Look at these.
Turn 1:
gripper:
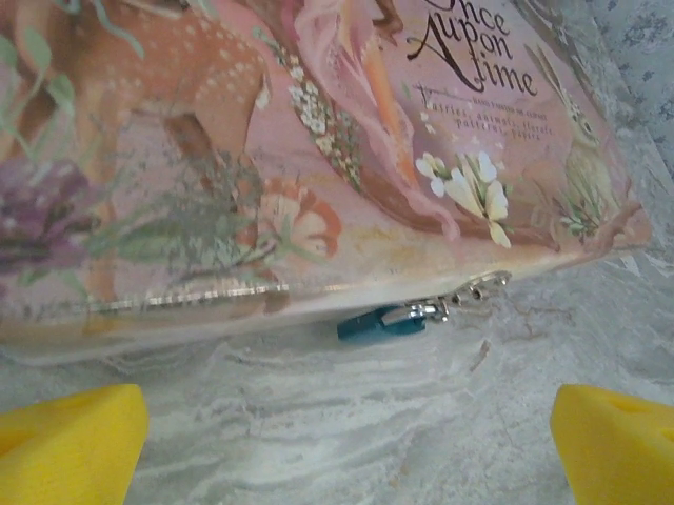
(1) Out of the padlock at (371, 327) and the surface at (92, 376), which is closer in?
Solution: The surface at (92, 376).
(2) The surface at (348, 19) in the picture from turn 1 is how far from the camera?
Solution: ~4.5 inches.
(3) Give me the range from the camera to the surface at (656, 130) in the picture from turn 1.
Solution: ~22.3 inches.
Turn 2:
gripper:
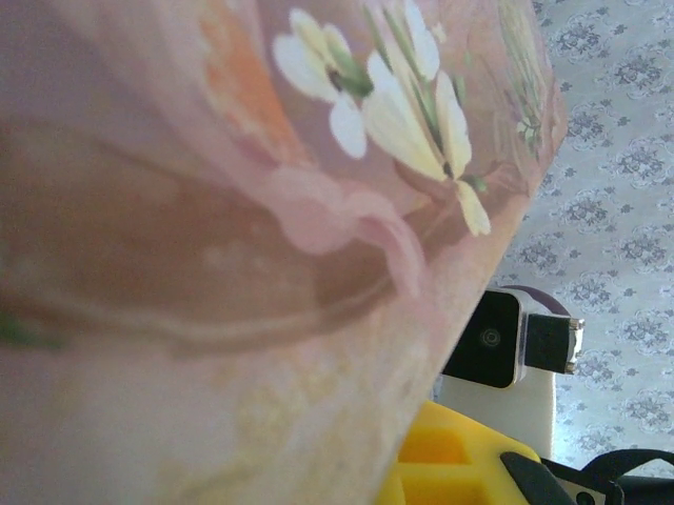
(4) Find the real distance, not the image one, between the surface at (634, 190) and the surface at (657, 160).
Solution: ~1.8 inches.
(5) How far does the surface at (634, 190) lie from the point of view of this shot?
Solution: ~21.6 inches.
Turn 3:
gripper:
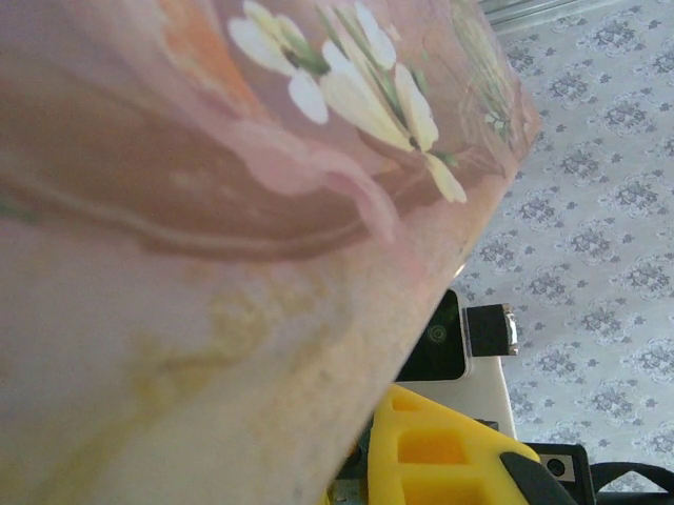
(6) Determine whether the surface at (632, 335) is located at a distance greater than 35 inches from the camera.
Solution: No.
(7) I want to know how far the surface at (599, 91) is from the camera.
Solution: ~23.4 inches.
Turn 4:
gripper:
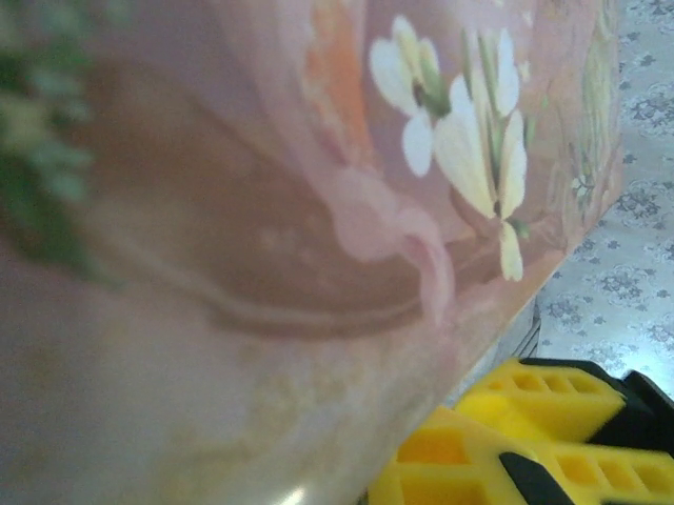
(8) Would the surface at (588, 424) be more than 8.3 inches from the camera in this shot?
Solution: No.
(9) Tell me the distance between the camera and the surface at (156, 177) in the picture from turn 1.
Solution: ~2.8 inches.
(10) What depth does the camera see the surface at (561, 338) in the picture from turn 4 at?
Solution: ~25.2 inches.
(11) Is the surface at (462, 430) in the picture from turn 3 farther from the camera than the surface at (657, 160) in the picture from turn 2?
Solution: No.
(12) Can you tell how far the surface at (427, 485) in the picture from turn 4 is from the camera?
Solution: ~2.3 inches.
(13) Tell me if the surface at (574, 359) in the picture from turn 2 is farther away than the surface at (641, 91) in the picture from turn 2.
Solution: No.
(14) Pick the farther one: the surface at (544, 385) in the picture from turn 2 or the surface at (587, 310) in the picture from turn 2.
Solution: The surface at (587, 310) in the picture from turn 2.
